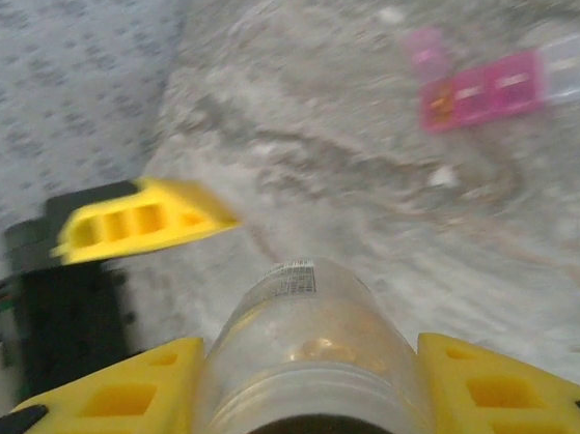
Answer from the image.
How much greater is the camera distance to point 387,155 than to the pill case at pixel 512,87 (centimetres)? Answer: roughly 8.7 cm
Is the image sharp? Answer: No, much of the image is blurry, including the background and the pink container.
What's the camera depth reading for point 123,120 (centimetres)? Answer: roughly 71.9 cm
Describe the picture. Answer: Yellow gripper fingers hold a clear bottle over a grey marbled surface, with a pink and clear compartment box at the upper right and another yellow and black gripper at the left.
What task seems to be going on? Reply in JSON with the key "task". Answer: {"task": "handling a clear bottle near a pill organizer, possibly to sort or fill pills"}
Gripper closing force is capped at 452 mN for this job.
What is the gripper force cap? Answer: The gripper closing force is capped at 452 mN.
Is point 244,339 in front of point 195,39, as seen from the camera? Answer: yep
